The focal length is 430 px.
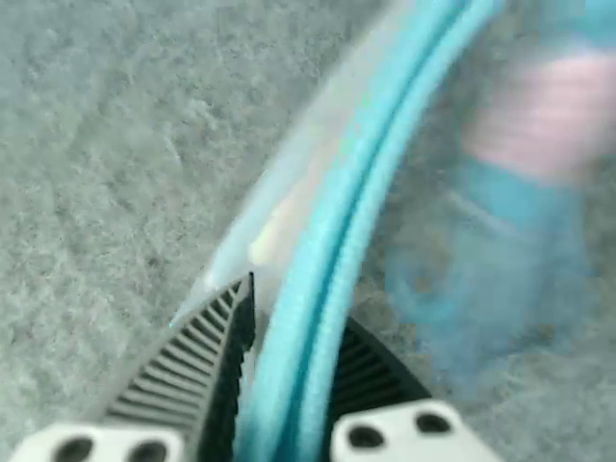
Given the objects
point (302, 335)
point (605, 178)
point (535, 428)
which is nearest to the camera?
point (302, 335)

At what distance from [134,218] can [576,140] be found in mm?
199

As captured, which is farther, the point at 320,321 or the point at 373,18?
the point at 373,18

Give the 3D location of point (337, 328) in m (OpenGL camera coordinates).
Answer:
(0.006, -0.020, -0.089)

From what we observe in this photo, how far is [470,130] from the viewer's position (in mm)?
194

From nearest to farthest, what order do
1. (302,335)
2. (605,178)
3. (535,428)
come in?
(302,335) → (535,428) → (605,178)

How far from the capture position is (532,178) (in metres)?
0.190

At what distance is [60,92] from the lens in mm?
207

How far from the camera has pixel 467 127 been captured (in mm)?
194

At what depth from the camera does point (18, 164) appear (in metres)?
0.200

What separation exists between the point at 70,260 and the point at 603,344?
0.225m

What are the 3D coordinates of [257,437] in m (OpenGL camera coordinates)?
(-0.009, -0.039, -0.083)

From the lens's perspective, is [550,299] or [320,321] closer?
[320,321]

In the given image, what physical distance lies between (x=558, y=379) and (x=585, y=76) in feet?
0.445

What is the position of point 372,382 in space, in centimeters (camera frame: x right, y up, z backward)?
(1.3, -2.9, -8.5)

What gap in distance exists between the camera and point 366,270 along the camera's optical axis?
183 millimetres

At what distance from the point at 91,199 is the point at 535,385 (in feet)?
0.665

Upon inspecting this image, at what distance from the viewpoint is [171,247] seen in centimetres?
18.9

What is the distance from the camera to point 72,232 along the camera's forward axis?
0.631ft

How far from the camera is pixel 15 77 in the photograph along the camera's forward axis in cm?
21.0

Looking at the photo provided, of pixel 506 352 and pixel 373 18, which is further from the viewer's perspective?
pixel 373 18

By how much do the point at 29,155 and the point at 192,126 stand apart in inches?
3.00

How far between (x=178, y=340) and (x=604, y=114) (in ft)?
0.677
